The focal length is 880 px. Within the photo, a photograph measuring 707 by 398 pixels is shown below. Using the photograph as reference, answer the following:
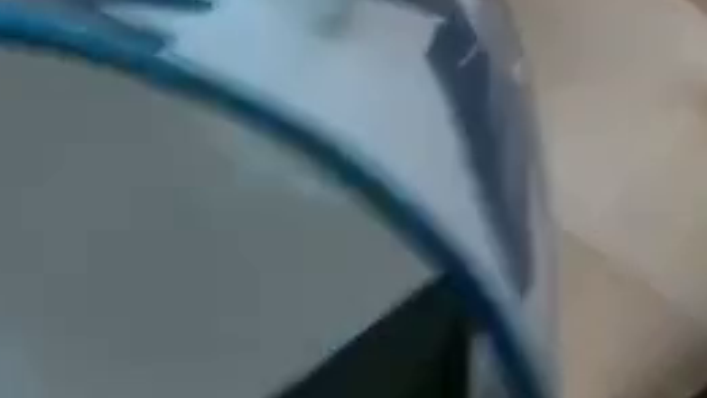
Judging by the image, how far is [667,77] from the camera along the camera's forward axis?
5.95 inches

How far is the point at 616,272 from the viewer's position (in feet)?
0.57

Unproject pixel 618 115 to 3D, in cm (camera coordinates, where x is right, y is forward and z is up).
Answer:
(4.9, 15.7, 1.5)

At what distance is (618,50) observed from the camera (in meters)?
0.15

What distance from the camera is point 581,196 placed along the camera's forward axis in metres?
0.17

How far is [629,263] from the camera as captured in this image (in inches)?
6.81

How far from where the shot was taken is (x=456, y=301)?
9.5cm

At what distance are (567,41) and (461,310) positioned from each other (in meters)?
0.07

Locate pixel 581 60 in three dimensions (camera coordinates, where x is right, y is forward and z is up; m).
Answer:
(0.041, 0.154, 0.025)

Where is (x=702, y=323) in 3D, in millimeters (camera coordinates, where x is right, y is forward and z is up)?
(73, 176, -26)

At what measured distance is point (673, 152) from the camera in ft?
0.52

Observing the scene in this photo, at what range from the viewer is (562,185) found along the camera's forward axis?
0.548ft

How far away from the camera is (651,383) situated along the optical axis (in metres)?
0.19
